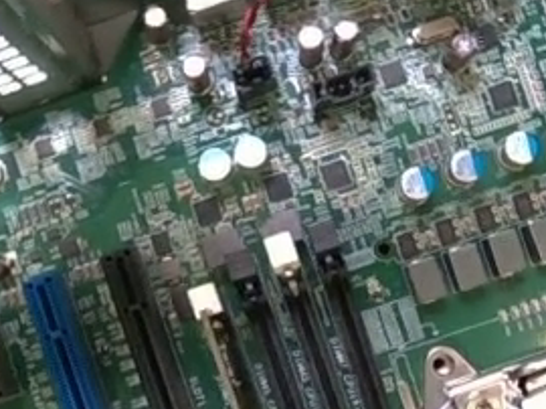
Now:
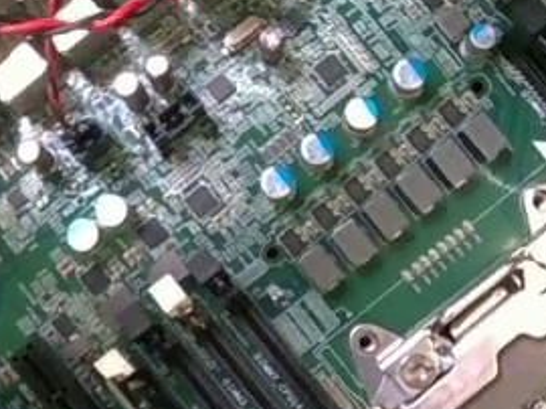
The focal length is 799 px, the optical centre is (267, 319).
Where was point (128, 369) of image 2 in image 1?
[216, 307]
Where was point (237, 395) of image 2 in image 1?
[302, 370]
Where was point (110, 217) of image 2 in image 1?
[247, 157]
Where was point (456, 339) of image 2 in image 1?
[528, 392]
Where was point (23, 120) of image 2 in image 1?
[191, 35]
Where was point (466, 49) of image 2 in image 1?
out of view
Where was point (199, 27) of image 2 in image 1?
[394, 9]
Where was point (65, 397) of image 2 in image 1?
[143, 312]
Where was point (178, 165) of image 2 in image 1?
[326, 132]
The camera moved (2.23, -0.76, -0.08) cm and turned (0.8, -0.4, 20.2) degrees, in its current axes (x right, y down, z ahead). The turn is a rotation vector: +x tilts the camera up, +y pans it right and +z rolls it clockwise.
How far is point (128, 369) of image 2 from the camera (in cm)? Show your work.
Same point in image 1: (216, 307)
Lens distortion: small
With the camera's turn undone = (216, 307) rotated by (-0.8, 0.4, -20.2) degrees = (222, 335)
Disparity in x = 222 - 128 = 94 px
Pixels from centre = 222 - 267 = -45 px
Depth = (focal length * move right - pixels from centre * move ahead) / disparity = (799 * 2.23 - (-45) * (-0.08)) / 94 = (1781.77 - 3.6) / 94 = 1778.17 / 94 = 18.9 cm
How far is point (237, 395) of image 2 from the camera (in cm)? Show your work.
Same point in image 1: (302, 370)
Lens distortion: small
With the camera's turn undone = (302, 370) rotated by (-0.8, 0.4, -20.2) degrees = (325, 365)
Disparity in x = 325 - 237 = 88 px
Pixels from centre = 325 - 267 = 58 px
Depth = (focal length * move right - pixels from centre * move ahead) / disparity = (799 * 2.23 - 58 * (-0.08)) / 88 = (1781.77 - (-4.64)) / 88 = 1786.41 / 88 = 20.3 cm
